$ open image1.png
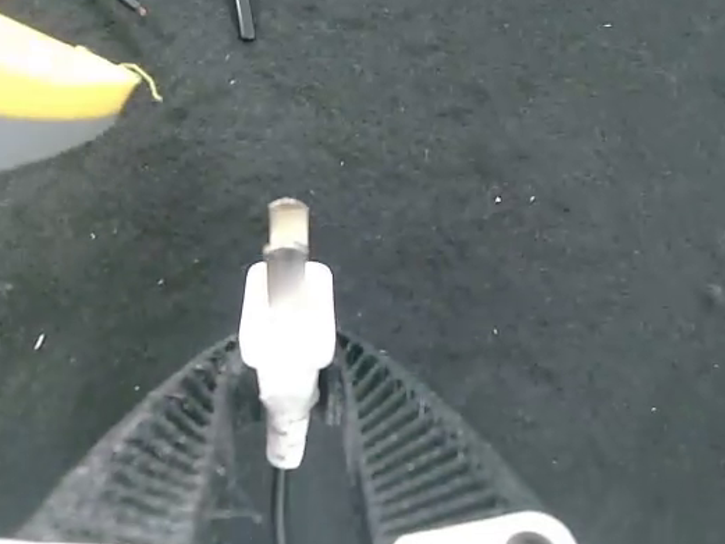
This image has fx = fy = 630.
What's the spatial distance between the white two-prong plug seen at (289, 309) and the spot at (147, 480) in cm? 4.0 cm.
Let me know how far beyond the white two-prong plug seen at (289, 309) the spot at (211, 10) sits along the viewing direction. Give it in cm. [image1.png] 9.0 cm.
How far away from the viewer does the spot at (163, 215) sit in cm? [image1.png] 18.7 cm.
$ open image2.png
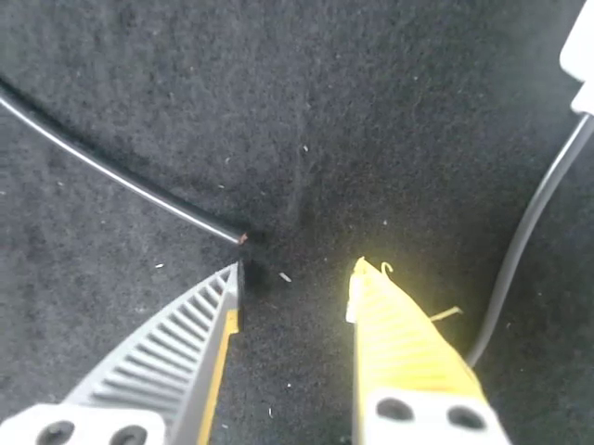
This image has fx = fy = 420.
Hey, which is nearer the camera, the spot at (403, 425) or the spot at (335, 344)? The spot at (403, 425).
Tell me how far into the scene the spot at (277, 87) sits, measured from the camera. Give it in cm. 11.1 cm.
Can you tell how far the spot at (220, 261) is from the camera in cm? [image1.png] 18.8 cm.
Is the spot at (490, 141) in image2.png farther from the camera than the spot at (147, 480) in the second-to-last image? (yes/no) Yes.
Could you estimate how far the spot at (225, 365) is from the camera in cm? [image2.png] 13.0 cm.
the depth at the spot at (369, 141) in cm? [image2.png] 11.6 cm.
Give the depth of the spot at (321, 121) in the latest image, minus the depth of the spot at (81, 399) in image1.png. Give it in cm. -5.8 cm.
